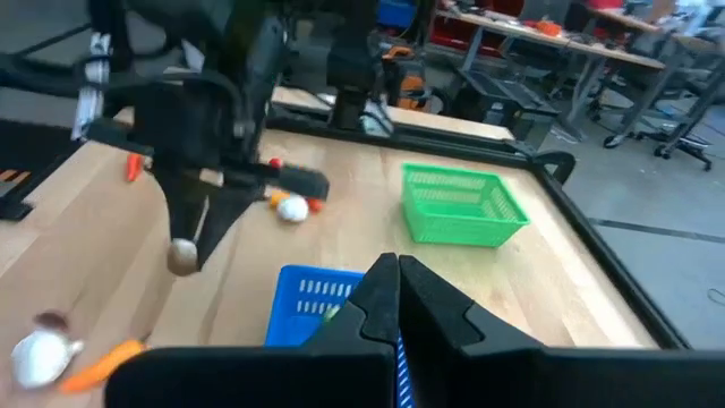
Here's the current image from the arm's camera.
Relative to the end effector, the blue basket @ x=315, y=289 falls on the left.
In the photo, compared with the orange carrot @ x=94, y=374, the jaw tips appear higher.
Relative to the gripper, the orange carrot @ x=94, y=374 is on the left.
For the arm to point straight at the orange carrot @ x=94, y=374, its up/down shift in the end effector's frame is 15.5 cm down.
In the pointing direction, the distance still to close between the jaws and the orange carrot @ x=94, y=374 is 11.3 cm.
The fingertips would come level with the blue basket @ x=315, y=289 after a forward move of 19.4 cm.
